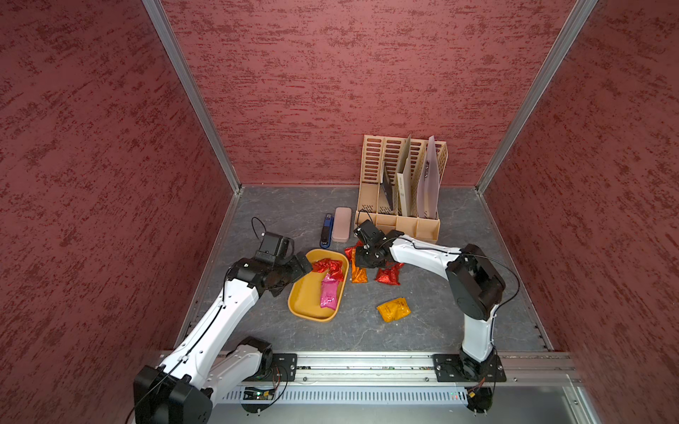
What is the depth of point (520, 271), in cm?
100.2
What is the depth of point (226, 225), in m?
1.127
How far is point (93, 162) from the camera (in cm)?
56.4
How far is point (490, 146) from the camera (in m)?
1.100
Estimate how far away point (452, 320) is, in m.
0.855
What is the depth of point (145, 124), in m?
0.707
